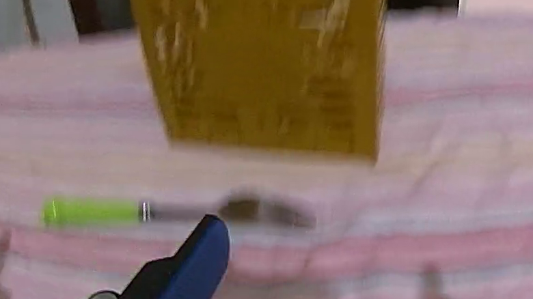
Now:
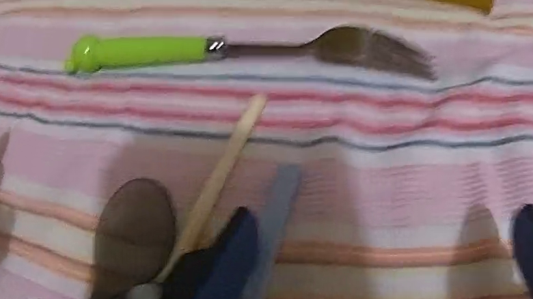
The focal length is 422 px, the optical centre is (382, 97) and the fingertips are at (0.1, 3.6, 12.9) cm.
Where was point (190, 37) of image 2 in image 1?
[132, 201]
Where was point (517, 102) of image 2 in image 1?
[379, 247]
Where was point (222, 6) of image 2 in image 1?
[157, 172]
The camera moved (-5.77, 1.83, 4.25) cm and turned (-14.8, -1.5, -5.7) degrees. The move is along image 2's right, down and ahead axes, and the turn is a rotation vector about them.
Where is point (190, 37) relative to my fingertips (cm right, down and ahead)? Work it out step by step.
In image 1: (132, 201)
Lens distortion: too large to triangulate
Depth ≈ 17.9 cm
Right of the camera ≈ -8.8 cm
Down from the camera ≈ -2.8 cm
Offset = (right, down, depth) - fingertips = (-8.8, -2.8, 17.9) - (0.1, 3.6, 12.9) = (-8.9, -6.4, 5.0) cm
Between the fingers? no
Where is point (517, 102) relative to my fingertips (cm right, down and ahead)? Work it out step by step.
In image 1: (379, 247)
Lens distortion: small
Corrected for the turn = (379, 247) rotated by (14.8, 1.5, 5.7) degrees = (381, 132)
Disparity in x = 381 - 517 = -136 px
Pixels from centre = 381 - 382 = -1 px
Depth = (focal length * move right - pixels from centre * move ahead) / disparity = (422 * (-5.77) - (-1) * 4.25) / (-136) = (-2434.94 - (-4.25)) / (-136) = -2430.69 / (-136) = 17.9 cm
Right of the camera ≈ 5.9 cm
Down from the camera ≈ 0.2 cm
Offset = (right, down, depth) - fingertips = (5.9, 0.2, 17.9) - (0.1, 3.6, 12.9) = (5.8, -3.4, 5.0) cm
Between the fingers? no
